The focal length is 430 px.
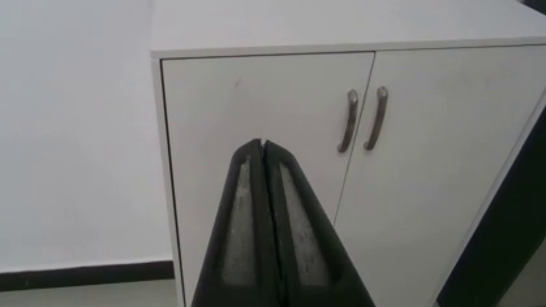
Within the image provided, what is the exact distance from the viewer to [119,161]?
0.85 m

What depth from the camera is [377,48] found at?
49.5 centimetres

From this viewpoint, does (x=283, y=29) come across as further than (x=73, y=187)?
No

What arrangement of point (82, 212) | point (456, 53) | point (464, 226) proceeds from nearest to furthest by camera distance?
point (456, 53) < point (464, 226) < point (82, 212)

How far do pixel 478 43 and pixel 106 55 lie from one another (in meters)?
0.56

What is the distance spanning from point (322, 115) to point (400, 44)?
11.6 cm

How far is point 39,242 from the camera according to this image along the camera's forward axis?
0.94 metres

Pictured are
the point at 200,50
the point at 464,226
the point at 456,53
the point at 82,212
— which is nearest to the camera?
the point at 200,50

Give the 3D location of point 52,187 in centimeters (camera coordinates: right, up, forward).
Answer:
(-46.6, -7.3, 85.5)

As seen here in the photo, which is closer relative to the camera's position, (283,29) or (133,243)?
(283,29)

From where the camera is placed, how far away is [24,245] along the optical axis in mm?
937

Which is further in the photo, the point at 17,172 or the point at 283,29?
the point at 17,172

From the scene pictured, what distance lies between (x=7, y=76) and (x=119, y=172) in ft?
0.91

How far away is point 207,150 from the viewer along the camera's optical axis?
0.52 meters

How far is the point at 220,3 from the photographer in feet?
1.86

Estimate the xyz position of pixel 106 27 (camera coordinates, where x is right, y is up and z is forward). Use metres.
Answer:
(-0.276, 0.208, 0.689)

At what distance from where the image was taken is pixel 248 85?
48.1 cm

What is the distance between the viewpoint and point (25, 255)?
3.134 feet

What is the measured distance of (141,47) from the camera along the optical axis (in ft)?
2.35

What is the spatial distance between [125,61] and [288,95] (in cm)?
36.6

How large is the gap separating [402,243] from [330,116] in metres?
0.32

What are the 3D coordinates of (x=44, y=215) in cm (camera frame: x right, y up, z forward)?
(-50.9, -13.8, 89.6)

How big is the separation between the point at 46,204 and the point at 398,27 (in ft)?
2.55
